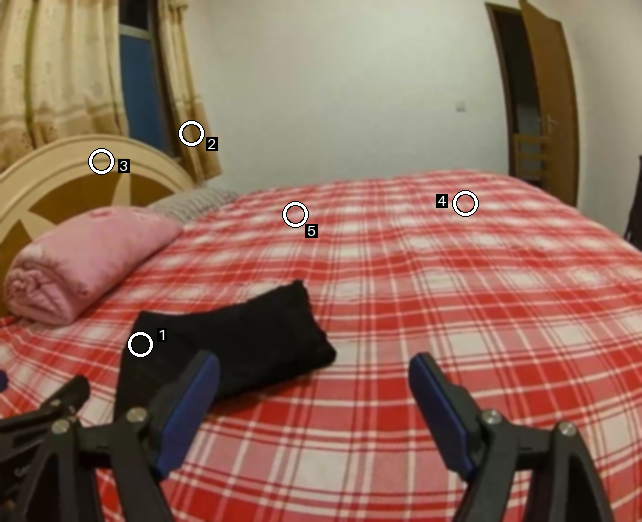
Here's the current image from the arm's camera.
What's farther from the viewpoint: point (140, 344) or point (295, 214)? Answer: Point (295, 214)
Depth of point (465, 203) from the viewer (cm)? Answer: 85.7 cm
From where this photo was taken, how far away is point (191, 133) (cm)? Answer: 167.0 cm
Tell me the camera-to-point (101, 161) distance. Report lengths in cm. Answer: 99.9 cm
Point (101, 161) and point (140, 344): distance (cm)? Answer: 110.4 cm
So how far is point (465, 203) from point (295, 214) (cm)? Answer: 56.1 cm
